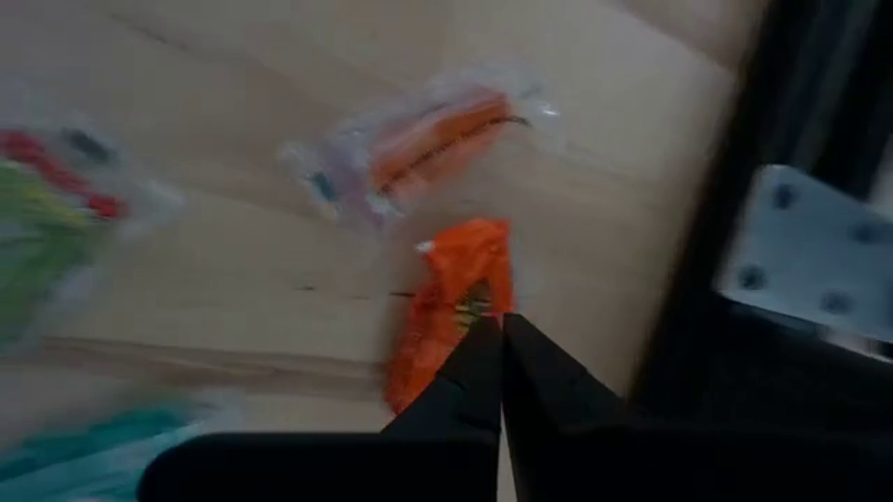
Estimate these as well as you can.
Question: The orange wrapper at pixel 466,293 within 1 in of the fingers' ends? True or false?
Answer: false

